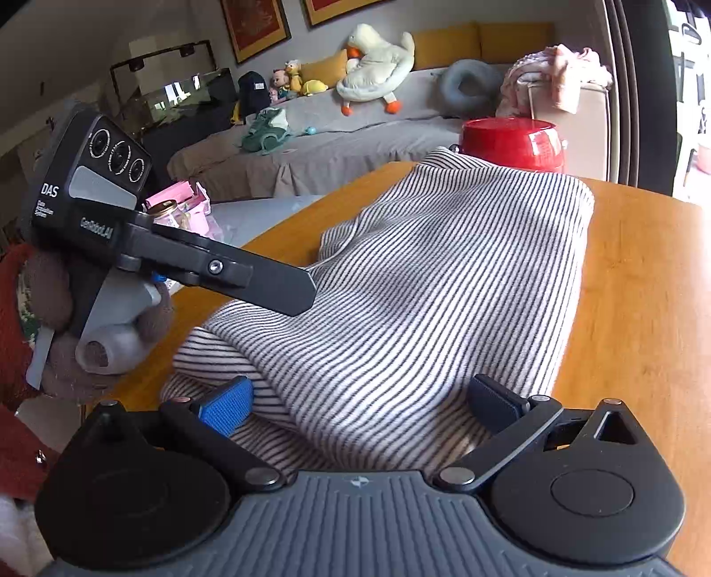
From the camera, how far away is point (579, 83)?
1.939 ft

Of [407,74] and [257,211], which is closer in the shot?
[257,211]

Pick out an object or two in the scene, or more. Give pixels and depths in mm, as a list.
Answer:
- red pot [511, 141]: 577 mm
- wooden table [630, 283]: 189 mm

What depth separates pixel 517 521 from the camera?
1.63 inches

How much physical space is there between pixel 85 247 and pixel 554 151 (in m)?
0.767

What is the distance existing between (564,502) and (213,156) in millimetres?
2558

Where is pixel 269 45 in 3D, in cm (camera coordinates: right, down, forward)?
(-70.3, -199.0, 194.8)

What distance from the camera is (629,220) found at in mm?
257

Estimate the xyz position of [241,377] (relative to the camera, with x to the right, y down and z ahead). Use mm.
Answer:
(-46, 30, 121)

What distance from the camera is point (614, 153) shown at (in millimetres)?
702

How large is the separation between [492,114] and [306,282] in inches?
59.04

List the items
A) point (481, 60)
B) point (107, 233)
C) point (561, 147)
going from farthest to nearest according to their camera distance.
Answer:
point (481, 60) > point (561, 147) > point (107, 233)

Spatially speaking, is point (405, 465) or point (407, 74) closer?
point (405, 465)

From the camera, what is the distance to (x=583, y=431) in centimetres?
6.5

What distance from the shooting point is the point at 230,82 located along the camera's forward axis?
91.27 inches

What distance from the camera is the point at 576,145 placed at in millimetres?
700

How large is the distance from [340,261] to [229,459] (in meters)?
0.182

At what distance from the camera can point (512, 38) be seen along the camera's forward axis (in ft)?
3.623
